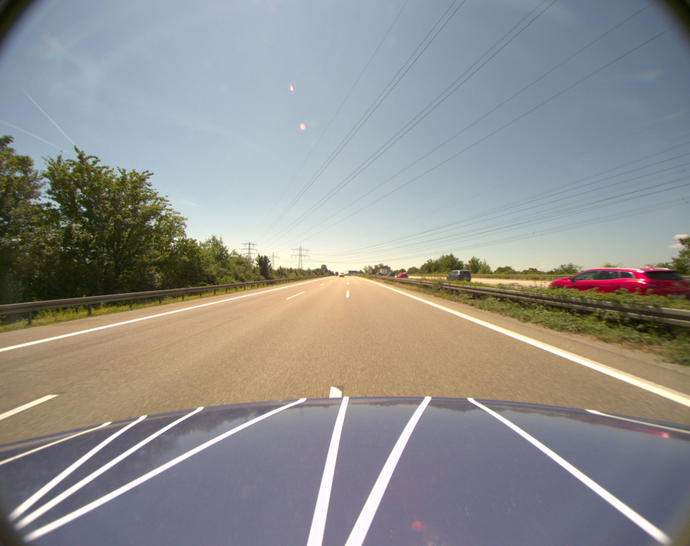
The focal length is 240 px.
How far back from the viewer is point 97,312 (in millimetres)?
12585

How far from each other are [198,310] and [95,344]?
224 inches

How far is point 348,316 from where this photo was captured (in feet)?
29.7

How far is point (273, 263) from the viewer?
4576 centimetres

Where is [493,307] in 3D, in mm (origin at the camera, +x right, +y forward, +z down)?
(6000, 9869, 1283)

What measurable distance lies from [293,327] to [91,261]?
16.2 meters

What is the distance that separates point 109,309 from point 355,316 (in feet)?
45.9

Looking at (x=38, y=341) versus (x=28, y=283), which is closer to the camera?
(x=38, y=341)

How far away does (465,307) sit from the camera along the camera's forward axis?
10899mm

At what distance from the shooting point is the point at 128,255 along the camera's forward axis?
2018 centimetres

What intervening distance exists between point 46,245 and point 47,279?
1767 mm

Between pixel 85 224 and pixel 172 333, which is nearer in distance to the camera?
pixel 172 333

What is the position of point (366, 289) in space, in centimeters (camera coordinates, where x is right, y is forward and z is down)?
(185, 2241, 126)

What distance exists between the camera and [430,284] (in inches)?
725

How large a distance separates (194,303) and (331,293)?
361 inches

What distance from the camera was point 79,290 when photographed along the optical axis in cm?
1378

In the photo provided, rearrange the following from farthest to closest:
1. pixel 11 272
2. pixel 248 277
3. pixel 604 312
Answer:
pixel 248 277 → pixel 11 272 → pixel 604 312

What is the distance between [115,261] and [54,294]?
152 inches

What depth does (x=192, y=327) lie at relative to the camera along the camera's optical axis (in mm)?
7991

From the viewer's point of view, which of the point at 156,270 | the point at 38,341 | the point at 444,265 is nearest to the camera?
the point at 38,341

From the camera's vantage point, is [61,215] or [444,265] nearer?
[61,215]

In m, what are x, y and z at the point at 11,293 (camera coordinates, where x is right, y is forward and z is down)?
(-14.97, 10.83, 0.81)

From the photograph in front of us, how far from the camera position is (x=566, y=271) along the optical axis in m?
31.5
